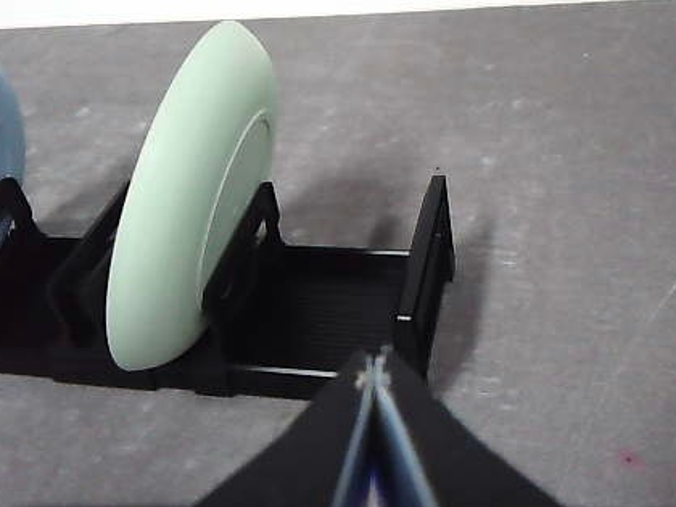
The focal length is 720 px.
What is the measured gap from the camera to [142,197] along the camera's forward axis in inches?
12.16

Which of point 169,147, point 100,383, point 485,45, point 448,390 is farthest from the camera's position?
point 485,45

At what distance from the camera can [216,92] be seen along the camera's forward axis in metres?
0.33

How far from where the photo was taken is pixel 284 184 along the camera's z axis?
58.0 centimetres

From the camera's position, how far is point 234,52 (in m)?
0.35

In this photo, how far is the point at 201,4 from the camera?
0.83 metres

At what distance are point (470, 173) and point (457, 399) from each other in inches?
8.20

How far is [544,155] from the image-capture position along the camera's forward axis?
547mm

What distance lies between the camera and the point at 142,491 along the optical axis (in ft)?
1.29

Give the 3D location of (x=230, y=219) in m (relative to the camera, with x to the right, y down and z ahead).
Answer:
(-0.059, -0.019, 0.403)

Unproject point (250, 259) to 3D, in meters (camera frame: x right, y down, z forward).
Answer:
(-0.056, 0.004, 0.464)

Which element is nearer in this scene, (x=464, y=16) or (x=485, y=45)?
(x=485, y=45)

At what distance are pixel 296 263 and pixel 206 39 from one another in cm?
18.7

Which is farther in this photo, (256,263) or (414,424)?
(256,263)

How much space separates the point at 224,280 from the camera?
1.319 ft

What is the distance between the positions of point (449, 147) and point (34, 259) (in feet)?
1.06

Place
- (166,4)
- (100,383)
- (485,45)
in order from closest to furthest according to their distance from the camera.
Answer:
(100,383), (485,45), (166,4)

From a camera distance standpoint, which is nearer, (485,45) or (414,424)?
(414,424)

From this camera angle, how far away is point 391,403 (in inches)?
4.18

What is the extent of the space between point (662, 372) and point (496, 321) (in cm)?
9.6

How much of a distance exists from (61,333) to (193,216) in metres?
0.17

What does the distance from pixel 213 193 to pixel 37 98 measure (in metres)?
0.50

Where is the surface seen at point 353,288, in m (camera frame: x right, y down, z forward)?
(0.010, 0.023, 0.471)
